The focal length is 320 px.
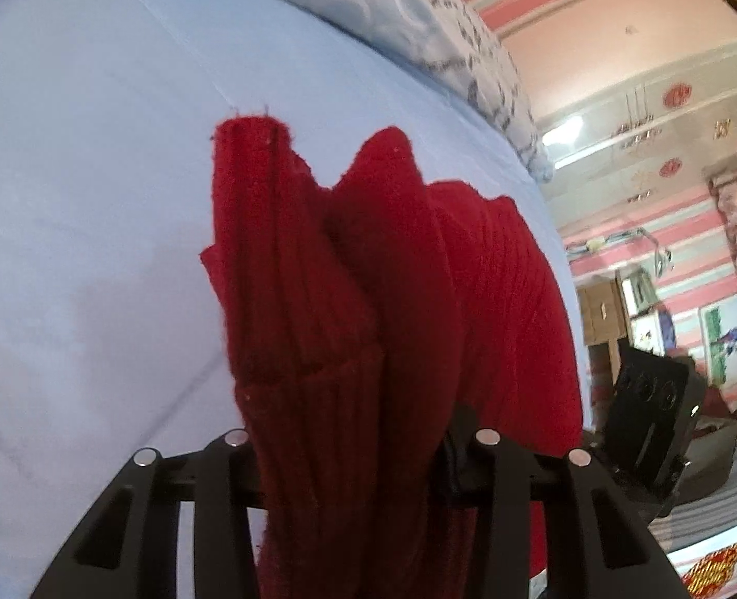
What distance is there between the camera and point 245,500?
0.206 feet

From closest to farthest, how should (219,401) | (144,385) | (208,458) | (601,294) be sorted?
1. (208,458)
2. (144,385)
3. (219,401)
4. (601,294)

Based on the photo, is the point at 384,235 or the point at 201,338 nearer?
the point at 384,235

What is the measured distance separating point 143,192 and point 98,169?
0.033 m

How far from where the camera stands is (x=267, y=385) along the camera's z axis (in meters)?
0.068

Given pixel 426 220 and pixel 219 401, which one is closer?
pixel 426 220

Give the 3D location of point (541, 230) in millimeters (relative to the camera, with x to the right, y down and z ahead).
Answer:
(453, -177, 737)

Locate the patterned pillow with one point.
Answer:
(443, 21)

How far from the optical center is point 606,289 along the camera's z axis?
1.625 meters

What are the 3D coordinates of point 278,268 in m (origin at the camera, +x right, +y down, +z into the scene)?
(-0.021, -0.007, 0.072)

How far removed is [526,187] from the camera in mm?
772

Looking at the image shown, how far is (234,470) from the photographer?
0.215 feet

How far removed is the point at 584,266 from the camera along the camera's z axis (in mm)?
2063

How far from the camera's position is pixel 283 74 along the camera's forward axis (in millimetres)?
236

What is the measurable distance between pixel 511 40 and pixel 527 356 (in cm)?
171.9

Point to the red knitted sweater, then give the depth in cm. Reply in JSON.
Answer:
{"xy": [386, 290], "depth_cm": 8.4}

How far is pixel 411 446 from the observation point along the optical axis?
0.078m

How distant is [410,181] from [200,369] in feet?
0.424

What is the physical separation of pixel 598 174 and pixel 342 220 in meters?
1.978
